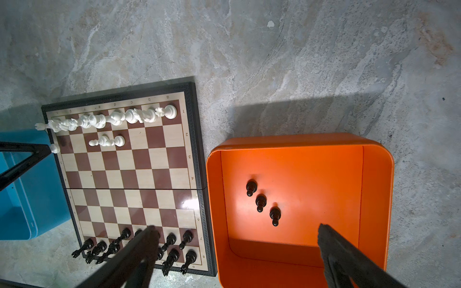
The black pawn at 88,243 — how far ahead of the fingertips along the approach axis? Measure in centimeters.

About 13.7cm.

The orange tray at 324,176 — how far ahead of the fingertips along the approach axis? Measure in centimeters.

About 10.8cm.

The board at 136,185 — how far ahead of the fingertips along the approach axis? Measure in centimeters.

About 14.9cm.

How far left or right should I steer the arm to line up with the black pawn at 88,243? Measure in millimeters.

Left by 283mm.

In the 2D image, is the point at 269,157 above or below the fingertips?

Above.

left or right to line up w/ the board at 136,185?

Left.

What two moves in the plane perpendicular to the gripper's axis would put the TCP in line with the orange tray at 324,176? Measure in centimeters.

Right by 11.6cm and down by 4.6cm.

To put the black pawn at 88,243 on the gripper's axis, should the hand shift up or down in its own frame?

Down.

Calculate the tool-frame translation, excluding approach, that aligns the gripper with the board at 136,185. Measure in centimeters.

Left by 16.2cm and down by 9.3cm.

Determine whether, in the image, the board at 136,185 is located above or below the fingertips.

Above.

